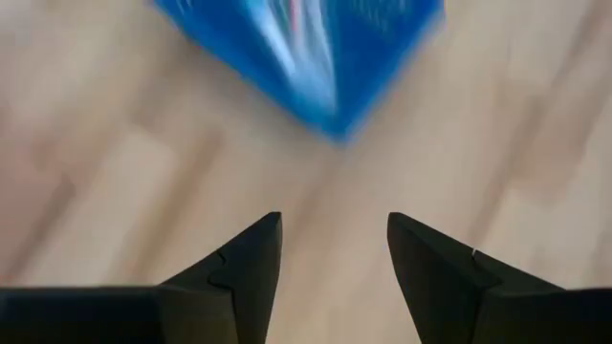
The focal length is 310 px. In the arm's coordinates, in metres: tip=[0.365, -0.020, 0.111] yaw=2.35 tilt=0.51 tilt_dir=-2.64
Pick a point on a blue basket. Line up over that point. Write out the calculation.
Blue basket: at (375, 27)
Going straight down, the gripper lands at: (298, 224)
Offset right in the image ≈ 0.039 m
Offset up in the image ≈ 0.119 m
Image right, in the arm's axes = (cos(yaw), sin(yaw)) = (cos(2.35), sin(2.35)) = (-0.703, 0.711)
Image up, in the arm's axes = (-sin(yaw), cos(yaw)) = (-0.711, -0.703)
Move = offset right × image right + offset up × image up = 0.039 × (-0.703, 0.711) + 0.119 × (-0.711, -0.703) = (-0.112, -0.056) m
Goal = tip + move = (0.365, -0.020) + (-0.112, -0.056) = (0.253, -0.076) m
Length of the move = √((-0.112)² + (-0.056)²) = 0.125 m
Lined up already (within 0.02 m)? 0.125 ≥ 0.02, so no
